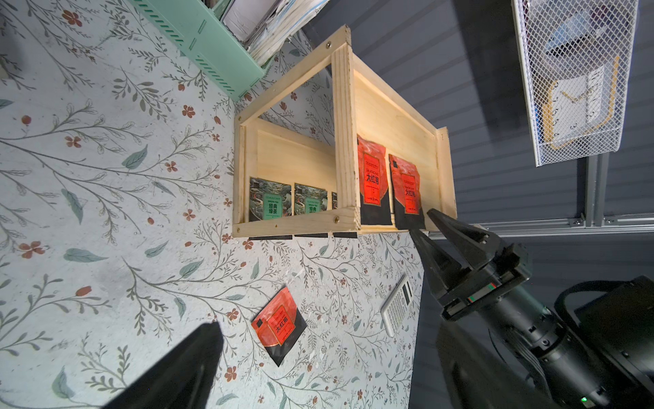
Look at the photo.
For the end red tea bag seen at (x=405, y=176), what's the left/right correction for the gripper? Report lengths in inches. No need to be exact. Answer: 4 in to the right
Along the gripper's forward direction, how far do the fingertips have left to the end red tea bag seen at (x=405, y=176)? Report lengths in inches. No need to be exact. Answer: About 9 in
